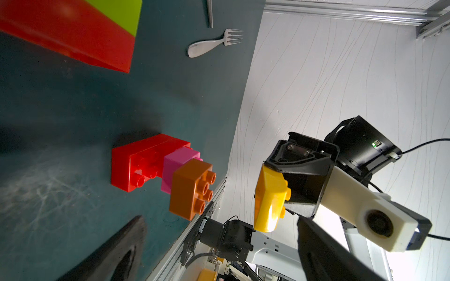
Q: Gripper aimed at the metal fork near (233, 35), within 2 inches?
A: no
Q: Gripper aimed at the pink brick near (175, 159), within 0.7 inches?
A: no
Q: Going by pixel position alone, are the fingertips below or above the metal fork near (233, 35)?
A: below
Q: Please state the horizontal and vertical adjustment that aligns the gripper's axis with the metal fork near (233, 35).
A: right: 2.4 centimetres and up: 11.5 centimetres
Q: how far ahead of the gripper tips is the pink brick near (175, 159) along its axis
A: 5.1 centimetres
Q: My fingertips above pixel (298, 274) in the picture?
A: yes
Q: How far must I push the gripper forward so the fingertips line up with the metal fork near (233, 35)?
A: 33.4 centimetres
